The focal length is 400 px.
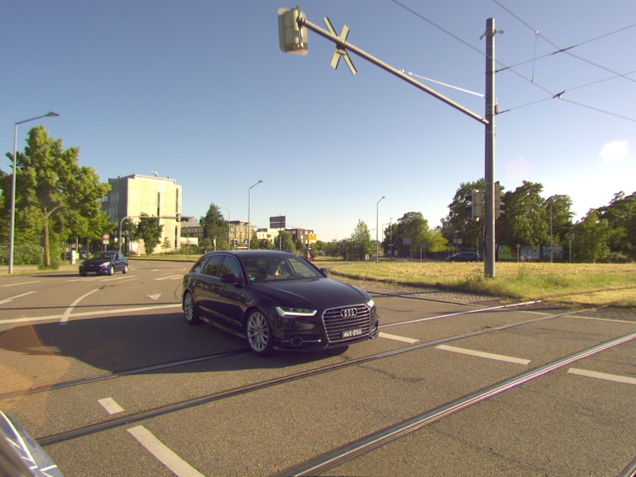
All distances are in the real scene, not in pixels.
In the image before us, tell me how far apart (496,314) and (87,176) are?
105 ft

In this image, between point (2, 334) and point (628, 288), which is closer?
point (2, 334)

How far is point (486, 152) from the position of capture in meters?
12.7

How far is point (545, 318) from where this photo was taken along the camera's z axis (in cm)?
863

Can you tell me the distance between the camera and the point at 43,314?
1073 cm

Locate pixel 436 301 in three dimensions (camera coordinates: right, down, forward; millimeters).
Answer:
(3423, 1777, 11328)

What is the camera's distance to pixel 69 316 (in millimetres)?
10313

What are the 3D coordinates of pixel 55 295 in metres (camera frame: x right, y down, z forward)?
(-10.45, 2.22, 16.16)

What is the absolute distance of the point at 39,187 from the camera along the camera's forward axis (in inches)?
1142

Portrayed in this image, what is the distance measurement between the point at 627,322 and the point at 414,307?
4636mm

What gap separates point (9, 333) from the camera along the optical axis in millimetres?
8011

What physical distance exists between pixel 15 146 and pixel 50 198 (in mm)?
4365

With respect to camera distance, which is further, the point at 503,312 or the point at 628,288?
the point at 628,288

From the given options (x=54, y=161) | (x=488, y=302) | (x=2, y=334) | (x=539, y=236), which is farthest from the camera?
(x=539, y=236)

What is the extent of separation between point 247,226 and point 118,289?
3399 cm

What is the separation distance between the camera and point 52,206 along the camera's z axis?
2913cm

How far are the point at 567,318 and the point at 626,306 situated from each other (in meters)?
3.23

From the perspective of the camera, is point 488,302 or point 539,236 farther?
point 539,236

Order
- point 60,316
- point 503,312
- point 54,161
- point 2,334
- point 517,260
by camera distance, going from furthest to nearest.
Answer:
point 517,260 → point 54,161 → point 60,316 → point 503,312 → point 2,334

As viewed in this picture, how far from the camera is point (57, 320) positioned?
9606 mm

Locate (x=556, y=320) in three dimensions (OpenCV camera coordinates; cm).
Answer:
(529, 175, 861)

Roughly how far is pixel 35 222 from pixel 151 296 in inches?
731

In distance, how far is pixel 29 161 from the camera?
29897 mm
